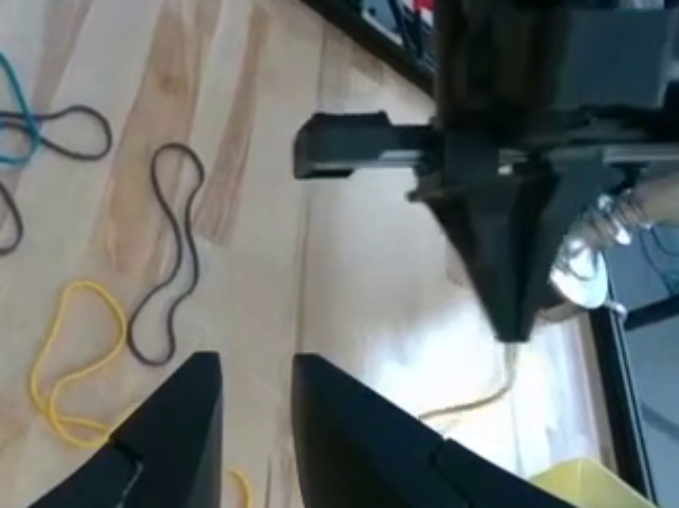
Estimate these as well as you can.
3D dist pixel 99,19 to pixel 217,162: 12 cm.
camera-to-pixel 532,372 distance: 59 cm.
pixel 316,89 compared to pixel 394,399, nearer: Pixel 394,399.
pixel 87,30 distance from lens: 40 cm.
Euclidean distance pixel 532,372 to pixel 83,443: 40 cm.
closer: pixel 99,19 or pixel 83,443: Pixel 83,443.
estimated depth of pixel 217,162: 43 cm.
